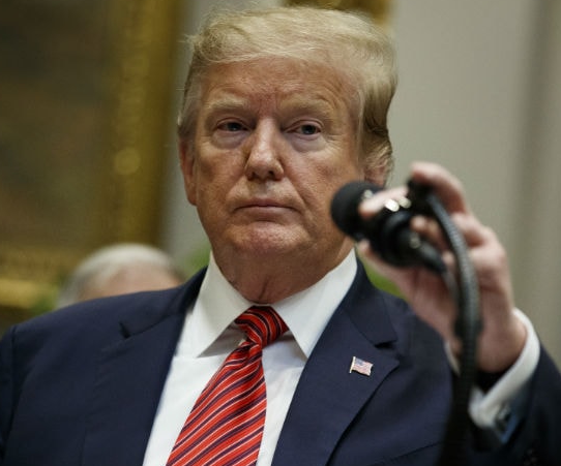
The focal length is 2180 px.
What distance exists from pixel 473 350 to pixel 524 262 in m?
8.69

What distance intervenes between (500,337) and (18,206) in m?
8.12

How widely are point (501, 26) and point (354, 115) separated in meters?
6.29

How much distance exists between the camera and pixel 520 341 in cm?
369

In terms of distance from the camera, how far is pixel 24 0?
37.7ft

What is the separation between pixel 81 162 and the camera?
11634 mm

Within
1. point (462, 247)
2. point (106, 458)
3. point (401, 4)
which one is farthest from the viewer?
point (401, 4)

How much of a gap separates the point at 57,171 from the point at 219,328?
6713 mm

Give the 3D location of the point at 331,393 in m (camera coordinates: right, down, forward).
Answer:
(0.11, 0.34, 4.67)

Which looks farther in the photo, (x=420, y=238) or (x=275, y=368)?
(x=275, y=368)

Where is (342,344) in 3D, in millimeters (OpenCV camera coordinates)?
(138, 250, 4886)

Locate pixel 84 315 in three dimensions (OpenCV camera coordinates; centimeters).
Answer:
(-49, 21, 543)

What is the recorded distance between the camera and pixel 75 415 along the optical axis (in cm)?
492

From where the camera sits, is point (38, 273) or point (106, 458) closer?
point (106, 458)

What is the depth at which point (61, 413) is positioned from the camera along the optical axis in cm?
494

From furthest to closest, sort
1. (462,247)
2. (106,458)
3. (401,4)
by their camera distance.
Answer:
(401,4)
(106,458)
(462,247)

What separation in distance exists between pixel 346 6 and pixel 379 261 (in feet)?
24.2

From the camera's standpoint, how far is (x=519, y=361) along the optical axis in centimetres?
371

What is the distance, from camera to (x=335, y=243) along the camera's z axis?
5105 millimetres

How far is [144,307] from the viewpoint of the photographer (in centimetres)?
542

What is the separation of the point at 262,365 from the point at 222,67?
2.60 feet

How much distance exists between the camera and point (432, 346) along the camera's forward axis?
4944mm
